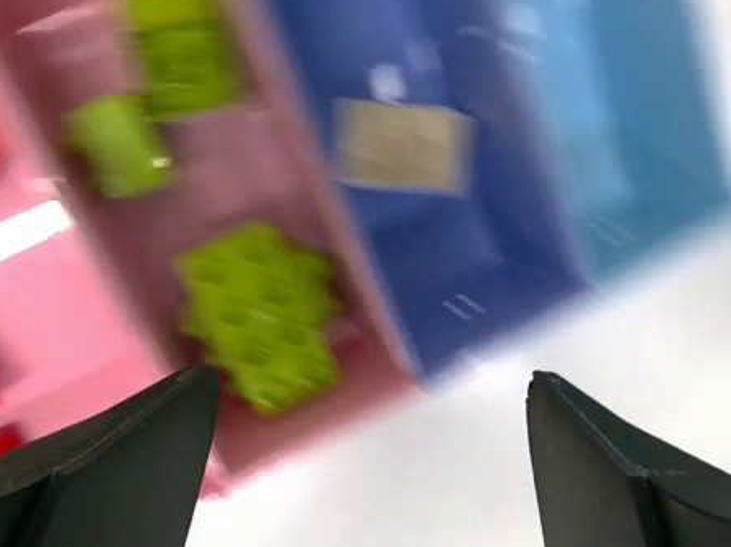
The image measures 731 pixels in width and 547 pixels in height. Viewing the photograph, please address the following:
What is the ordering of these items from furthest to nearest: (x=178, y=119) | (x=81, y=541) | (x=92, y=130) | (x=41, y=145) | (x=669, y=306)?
1. (x=669, y=306)
2. (x=178, y=119)
3. (x=92, y=130)
4. (x=41, y=145)
5. (x=81, y=541)

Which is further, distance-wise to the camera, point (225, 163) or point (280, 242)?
point (225, 163)

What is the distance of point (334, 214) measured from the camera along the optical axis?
20.8 centimetres

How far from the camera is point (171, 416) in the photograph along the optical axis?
123 millimetres

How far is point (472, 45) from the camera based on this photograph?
0.236 metres

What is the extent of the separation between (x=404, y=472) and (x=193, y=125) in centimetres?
18.6

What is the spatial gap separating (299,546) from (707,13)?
1.056 ft

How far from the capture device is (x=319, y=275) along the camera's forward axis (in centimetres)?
24.6

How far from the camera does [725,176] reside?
0.249 meters

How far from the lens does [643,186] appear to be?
297mm

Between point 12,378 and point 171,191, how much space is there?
3.79 inches

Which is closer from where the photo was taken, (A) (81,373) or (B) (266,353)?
(B) (266,353)

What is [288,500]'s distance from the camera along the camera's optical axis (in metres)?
0.299

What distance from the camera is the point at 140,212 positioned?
0.256 meters

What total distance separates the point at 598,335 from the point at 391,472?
12.7 cm

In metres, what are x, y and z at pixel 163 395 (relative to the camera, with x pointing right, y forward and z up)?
(-0.039, 0.124, -0.023)

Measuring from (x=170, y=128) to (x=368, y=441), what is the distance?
16.3cm

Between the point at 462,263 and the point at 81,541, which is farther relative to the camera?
the point at 462,263

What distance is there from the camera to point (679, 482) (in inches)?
3.10

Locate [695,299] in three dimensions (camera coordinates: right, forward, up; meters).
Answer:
(0.178, 0.339, -0.014)

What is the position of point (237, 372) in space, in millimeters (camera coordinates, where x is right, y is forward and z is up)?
(-45, 228, -35)

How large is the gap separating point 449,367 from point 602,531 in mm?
135

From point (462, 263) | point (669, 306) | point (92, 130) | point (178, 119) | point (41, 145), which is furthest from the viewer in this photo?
point (669, 306)
